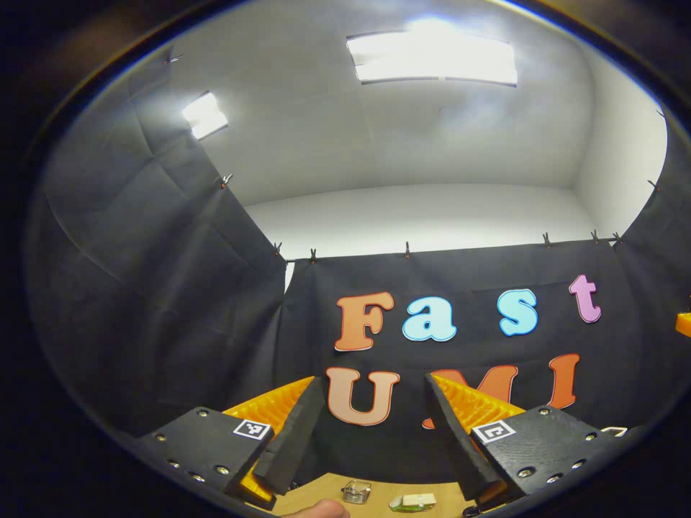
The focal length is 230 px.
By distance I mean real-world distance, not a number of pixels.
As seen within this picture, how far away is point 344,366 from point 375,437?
1.220 ft

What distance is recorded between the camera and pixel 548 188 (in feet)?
5.078

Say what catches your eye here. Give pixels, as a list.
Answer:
- small glass jar (355,491)
- white box (414,501)

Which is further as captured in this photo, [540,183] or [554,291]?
[540,183]

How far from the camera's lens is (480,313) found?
2.667 feet

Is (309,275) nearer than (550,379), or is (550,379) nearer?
(550,379)

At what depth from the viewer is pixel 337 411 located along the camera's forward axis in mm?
730

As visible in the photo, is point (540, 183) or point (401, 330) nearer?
point (401, 330)

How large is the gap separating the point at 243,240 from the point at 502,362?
1171mm

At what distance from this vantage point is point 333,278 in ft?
3.639

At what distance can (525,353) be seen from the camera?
64.9cm

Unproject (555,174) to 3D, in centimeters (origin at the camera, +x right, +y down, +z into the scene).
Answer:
(203.2, -99.0, 140.8)

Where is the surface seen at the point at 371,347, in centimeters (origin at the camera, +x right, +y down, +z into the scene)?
(9.8, 41.6, 88.0)

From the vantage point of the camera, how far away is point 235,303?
0.766m

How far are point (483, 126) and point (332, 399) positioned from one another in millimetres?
2286

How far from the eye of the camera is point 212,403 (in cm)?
52.1

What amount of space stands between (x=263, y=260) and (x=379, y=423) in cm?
90.6

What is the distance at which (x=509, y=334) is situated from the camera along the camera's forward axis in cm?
71.8
